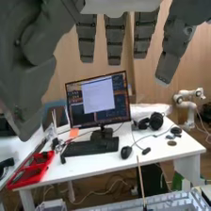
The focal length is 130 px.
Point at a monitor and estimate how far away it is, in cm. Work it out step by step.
Pixel: (98, 100)
Endpoints: (68, 108), (127, 96)
Size in pixels = sqrt((127 - 68)**2 + (108 - 96)**2) = 60 px
Physical size ~ 52.2 cm
Depth = focal length * physical size / size in pixels = 130 * 52.2 / 60 = 113.1 cm
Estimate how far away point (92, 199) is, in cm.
152.0
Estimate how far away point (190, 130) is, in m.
2.495
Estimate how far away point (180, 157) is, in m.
0.794
